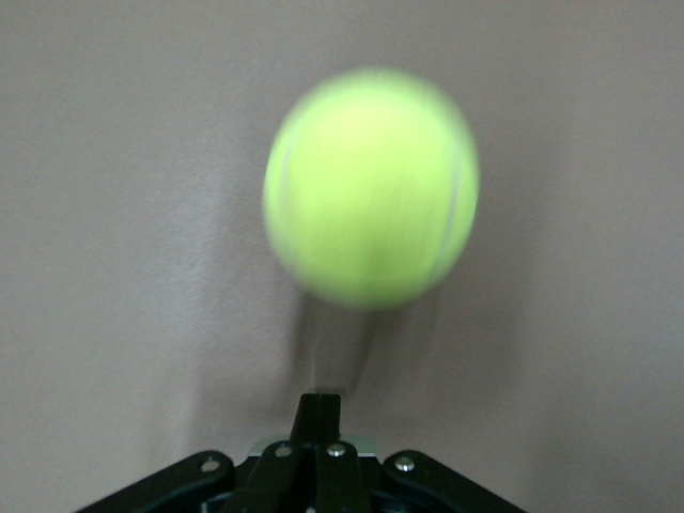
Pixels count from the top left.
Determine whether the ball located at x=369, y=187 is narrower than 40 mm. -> no
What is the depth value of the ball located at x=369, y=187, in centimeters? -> 14.1 cm
